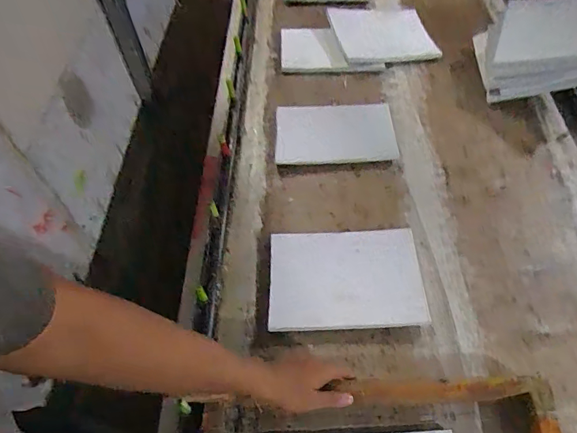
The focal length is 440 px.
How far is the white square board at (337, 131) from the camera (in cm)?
100.1
